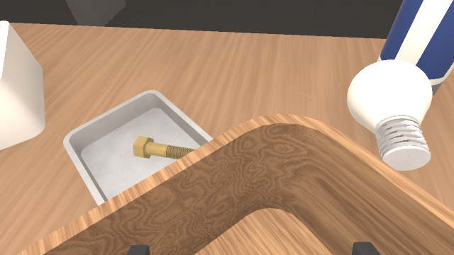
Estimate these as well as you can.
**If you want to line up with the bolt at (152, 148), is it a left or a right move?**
left

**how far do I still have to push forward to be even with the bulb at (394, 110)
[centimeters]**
8.0

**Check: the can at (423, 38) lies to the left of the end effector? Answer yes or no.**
No.

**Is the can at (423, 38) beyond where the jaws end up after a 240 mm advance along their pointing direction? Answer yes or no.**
No.

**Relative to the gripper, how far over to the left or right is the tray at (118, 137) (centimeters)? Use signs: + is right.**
-9.9

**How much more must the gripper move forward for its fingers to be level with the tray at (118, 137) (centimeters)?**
12.8

